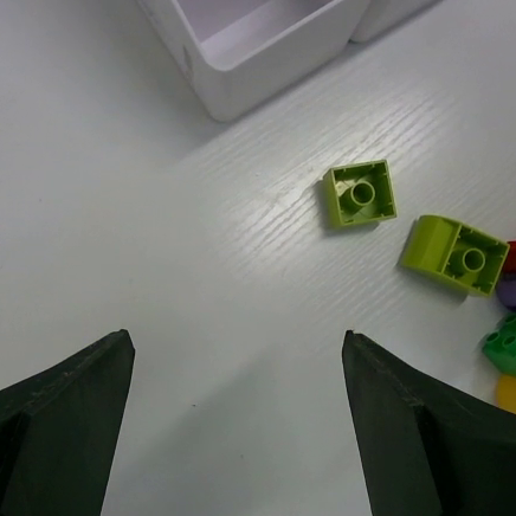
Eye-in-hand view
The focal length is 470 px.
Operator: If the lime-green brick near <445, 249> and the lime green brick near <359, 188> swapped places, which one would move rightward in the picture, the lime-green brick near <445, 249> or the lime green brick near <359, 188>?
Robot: The lime green brick
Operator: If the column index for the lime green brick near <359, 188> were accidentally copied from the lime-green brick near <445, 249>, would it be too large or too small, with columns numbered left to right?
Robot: Too large
